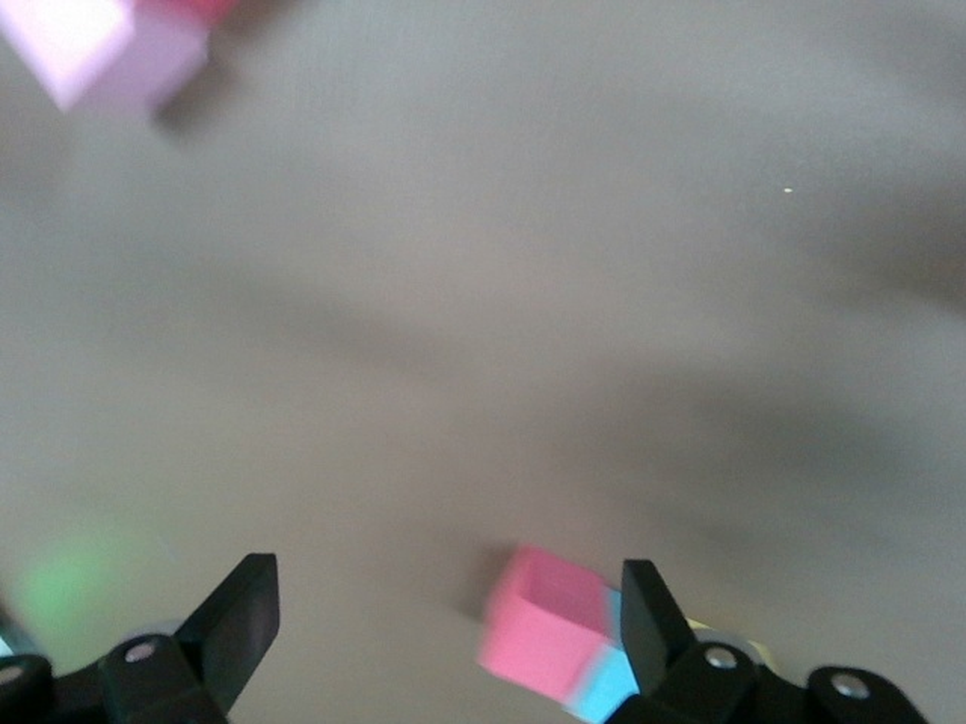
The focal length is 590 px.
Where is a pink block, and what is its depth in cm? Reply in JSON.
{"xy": [548, 629], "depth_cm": 36.3}
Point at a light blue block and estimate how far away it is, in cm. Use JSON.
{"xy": [609, 685], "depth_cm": 37.3}
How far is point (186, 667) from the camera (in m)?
0.100
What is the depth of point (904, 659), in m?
0.414
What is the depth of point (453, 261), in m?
0.353
